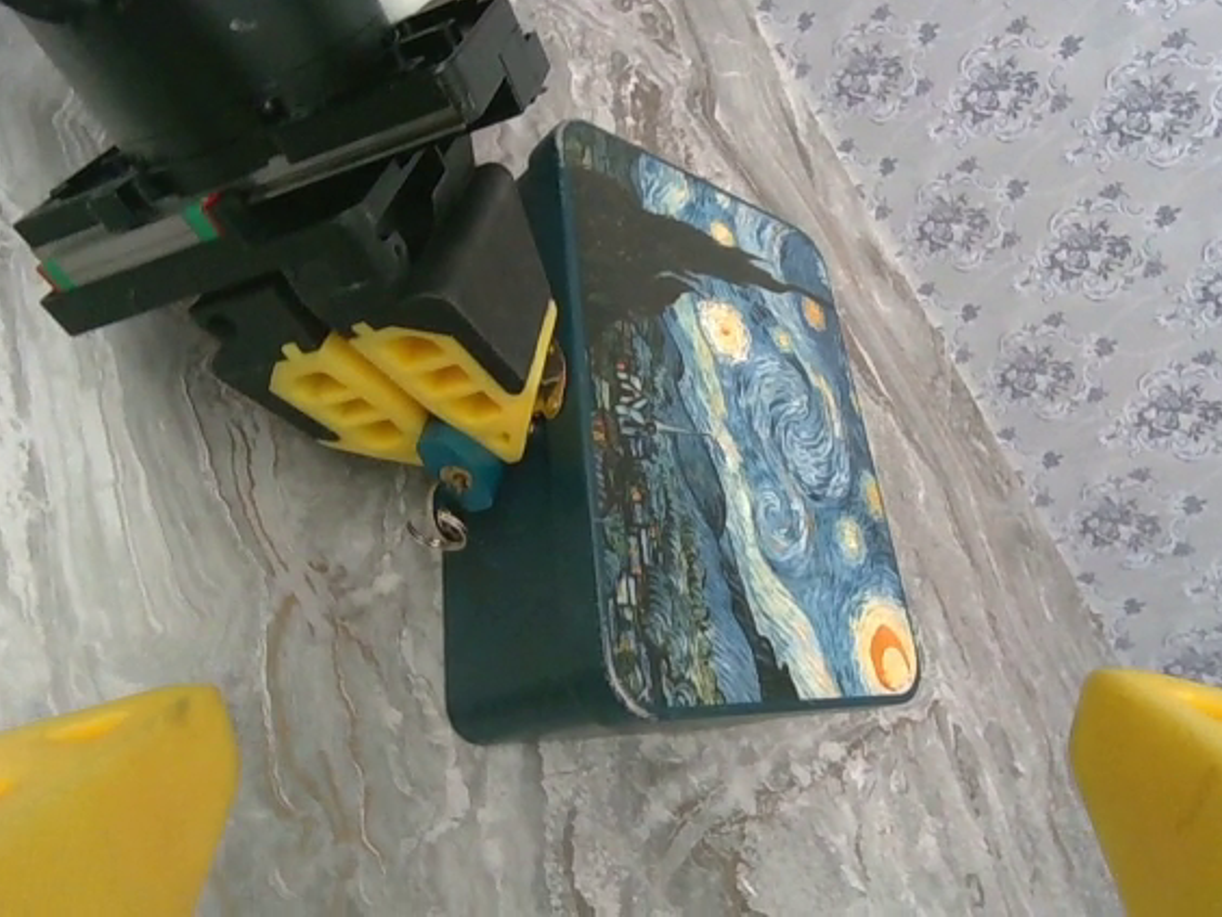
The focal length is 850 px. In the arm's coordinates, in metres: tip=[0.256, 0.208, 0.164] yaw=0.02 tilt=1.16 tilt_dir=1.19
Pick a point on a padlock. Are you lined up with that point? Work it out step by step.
Padlock: pixel (464, 467)
Spot straight below the gripper: (208, 832)
Error right in the image ≈ 0.027 m
Error up in the image ≈ 0.079 m
Image right, in the arm's axes = (cos(yaw), sin(yaw)) = (cos(0.02), sin(0.02)) = (1.000, 0.020)
Image up, in the arm's axes = (-sin(yaw), cos(yaw)) = (-0.020, 1.000)
Move = error right × image right + error up × image up = 0.027 × (1.000, 0.020) + 0.079 × (-0.020, 1.000) = (0.025, 0.080) m
New position = tip + move = (0.256, 0.208) + (0.025, 0.080) = (0.281, 0.288) m
Distance to move = √(0.025² + 0.080²) = 0.084 m
Lined up (within 0.02 m)? 0.084 ≥ 0.02, so no
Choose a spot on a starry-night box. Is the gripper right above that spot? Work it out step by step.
Starry-night box: pixel (755, 443)
Spot straight below the gripper: (208, 832)
Error right in the image ≈ 0.107 m
Error up in the image ≈ 0.104 m
Image right, in the arm's axes = (cos(yaw), sin(yaw)) = (cos(0.02), sin(0.02)) = (1.000, 0.020)
Image up, in the arm's axes = (-sin(yaw), cos(yaw)) = (-0.020, 1.000)
Move = error right × image right + error up × image up = 0.107 × (1.000, 0.020) + 0.104 × (-0.020, 1.000) = (0.105, 0.106) m
New position = tip + move = (0.256, 0.208) + (0.105, 0.106) = (0.361, 0.314) m
Distance to move = √(0.105² + 0.106²) = 0.149 m
Lined up (within 0.02 m)? 0.149 ≥ 0.02, so no
